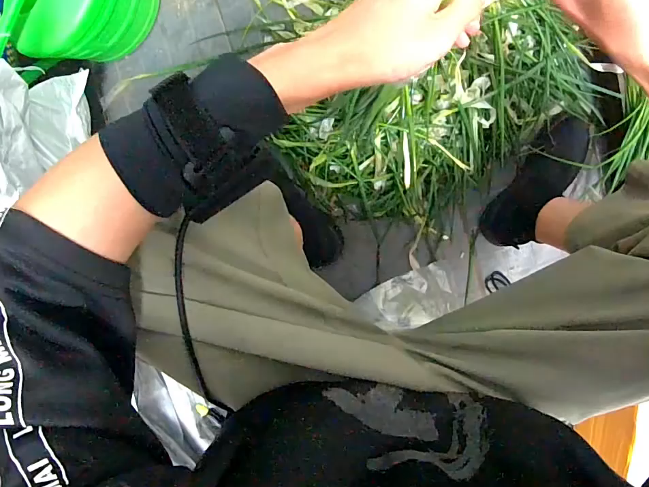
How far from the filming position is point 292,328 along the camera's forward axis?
37.3 centimetres

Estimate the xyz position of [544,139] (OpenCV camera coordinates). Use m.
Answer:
(0.384, -0.182, 0.644)

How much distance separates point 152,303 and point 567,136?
711mm

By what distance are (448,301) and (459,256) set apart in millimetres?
171

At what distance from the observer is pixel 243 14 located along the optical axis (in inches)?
26.34

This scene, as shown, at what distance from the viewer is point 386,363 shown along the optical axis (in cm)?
39.9

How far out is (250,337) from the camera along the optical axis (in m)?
0.339

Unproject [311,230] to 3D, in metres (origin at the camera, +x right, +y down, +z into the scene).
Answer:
(-0.025, -0.024, 0.785)

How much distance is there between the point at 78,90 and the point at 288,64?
575 mm

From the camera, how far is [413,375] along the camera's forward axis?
39.7cm

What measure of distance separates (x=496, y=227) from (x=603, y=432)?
510 mm

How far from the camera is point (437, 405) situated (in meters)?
0.378

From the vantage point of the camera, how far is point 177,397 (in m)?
0.607

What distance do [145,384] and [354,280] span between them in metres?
0.435

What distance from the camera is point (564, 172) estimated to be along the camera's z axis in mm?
693

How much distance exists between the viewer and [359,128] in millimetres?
637

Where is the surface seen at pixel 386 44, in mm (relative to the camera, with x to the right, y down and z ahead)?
(32, -111, 212)
